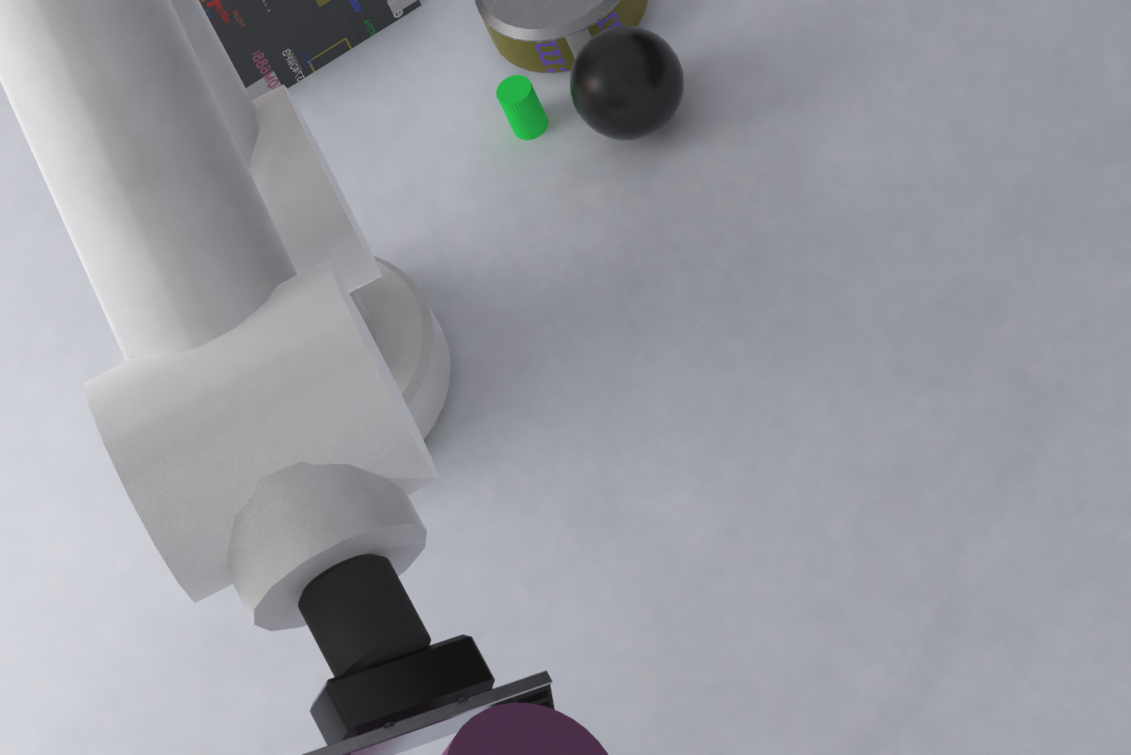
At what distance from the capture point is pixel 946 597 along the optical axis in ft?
5.685

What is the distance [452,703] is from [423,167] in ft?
1.696

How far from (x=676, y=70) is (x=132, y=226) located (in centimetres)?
44.2

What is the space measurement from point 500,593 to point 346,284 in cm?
16.1

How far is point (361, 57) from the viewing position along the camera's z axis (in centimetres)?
202.1

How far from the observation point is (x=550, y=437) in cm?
184.6

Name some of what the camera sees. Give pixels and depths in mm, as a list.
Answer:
- cap [522,107]: 1935 mm

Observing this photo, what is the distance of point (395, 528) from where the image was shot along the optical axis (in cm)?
151.0

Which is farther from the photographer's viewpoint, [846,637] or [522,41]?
[522,41]

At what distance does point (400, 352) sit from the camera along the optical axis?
1.856 meters

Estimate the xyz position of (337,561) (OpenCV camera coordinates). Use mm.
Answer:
(-89, 72, 1512)

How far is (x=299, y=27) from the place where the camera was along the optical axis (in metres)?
1.998

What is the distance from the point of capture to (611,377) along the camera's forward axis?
73.06 inches

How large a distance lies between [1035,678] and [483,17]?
1.584ft

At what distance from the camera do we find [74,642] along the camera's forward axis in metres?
1.858

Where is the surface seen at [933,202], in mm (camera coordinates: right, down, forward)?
(176, -84, 1860)

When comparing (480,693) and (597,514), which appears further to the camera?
(597,514)

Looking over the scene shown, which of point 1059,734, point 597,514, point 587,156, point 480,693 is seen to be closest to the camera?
point 480,693
